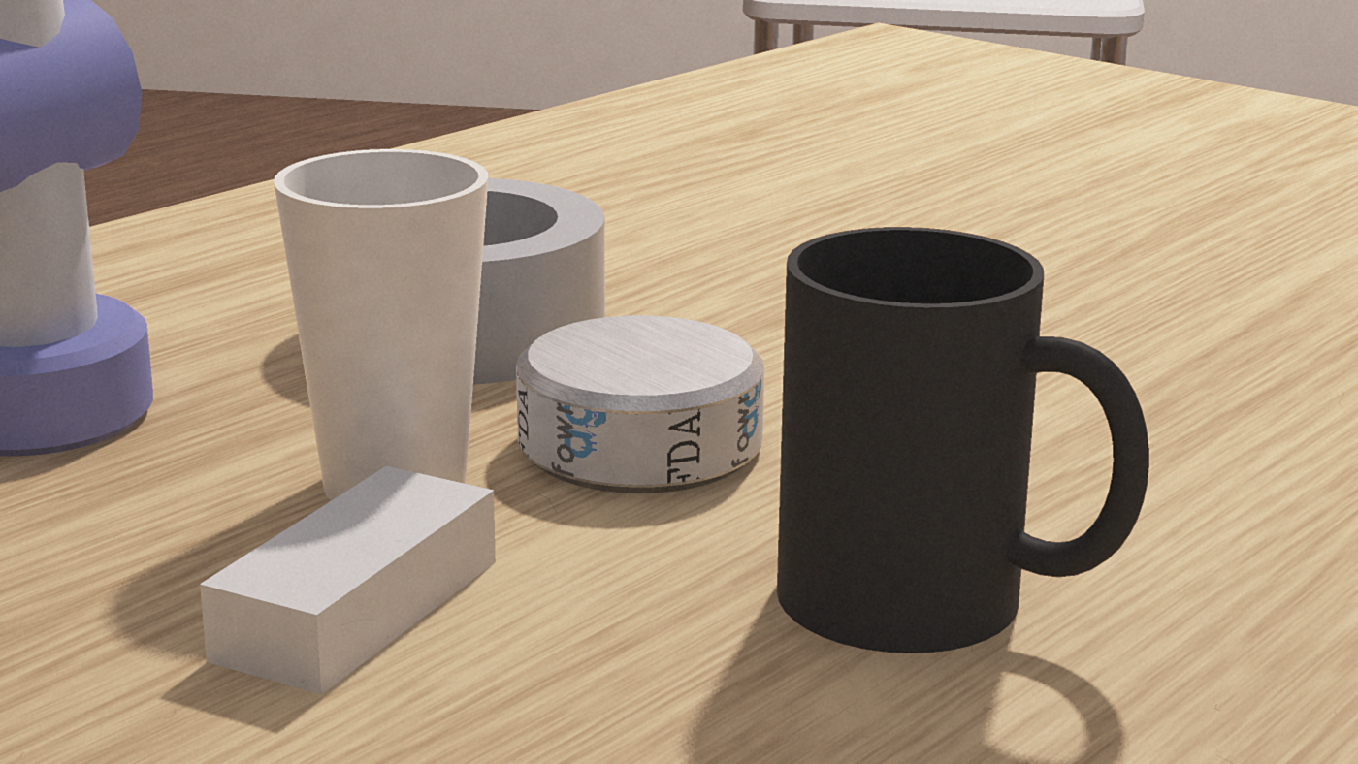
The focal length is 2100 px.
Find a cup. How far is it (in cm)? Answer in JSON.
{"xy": [386, 306], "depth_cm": 64.6}
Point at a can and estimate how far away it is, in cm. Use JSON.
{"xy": [640, 403], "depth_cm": 68.2}
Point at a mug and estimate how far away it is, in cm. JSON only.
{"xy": [926, 438], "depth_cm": 57.2}
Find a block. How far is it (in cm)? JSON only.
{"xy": [347, 578], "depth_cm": 58.3}
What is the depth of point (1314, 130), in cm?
114.8
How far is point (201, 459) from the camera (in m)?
0.72
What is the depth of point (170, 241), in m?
0.94
